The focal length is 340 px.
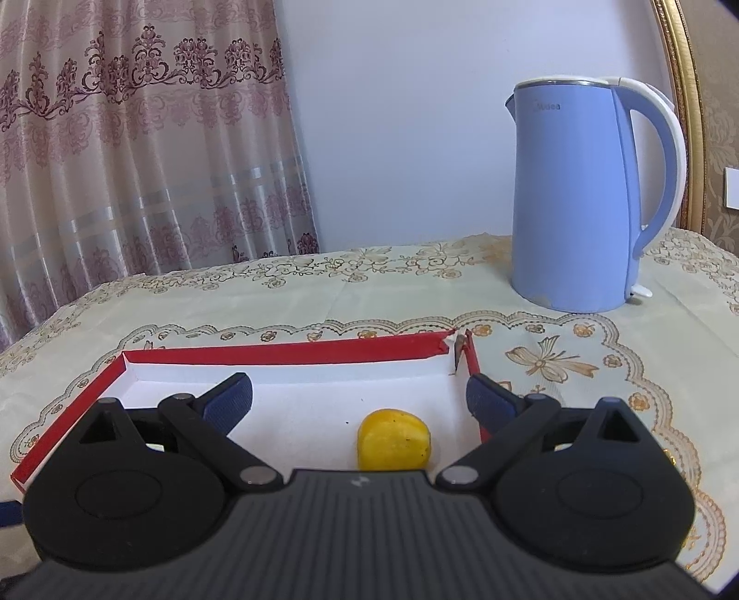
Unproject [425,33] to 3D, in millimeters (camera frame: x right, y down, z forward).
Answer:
(191, -765, 787)

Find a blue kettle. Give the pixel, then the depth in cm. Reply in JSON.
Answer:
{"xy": [582, 194], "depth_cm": 25.5}

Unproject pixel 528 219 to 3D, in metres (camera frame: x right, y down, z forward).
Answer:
(0.168, -0.074, 0.311)

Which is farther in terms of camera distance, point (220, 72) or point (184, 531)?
point (220, 72)

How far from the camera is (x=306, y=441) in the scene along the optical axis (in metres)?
0.20

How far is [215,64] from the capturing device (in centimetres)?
93.8

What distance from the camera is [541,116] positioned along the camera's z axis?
253 millimetres

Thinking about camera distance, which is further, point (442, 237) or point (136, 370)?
point (442, 237)

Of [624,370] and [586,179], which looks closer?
[624,370]

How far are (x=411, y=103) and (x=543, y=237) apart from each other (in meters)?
0.82

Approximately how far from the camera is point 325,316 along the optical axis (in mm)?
364

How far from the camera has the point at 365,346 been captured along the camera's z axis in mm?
244

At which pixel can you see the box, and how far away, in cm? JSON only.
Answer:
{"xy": [277, 356], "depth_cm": 25.5}

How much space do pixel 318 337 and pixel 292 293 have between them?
0.13 metres

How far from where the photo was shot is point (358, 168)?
3.687ft

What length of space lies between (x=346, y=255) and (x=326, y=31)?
936 mm

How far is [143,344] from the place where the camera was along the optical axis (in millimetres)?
364

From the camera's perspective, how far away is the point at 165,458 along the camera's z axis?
0.06m

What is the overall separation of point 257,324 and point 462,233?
818mm
